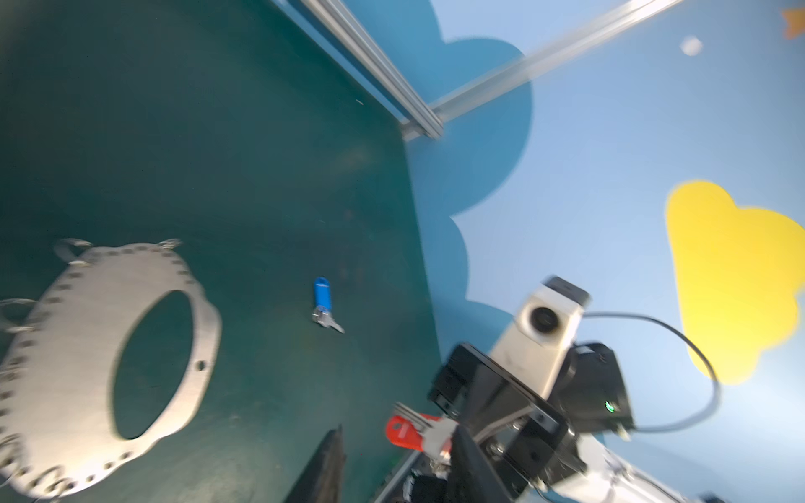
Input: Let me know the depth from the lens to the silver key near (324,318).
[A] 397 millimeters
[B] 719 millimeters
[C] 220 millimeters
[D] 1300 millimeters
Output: [A] 397 millimeters
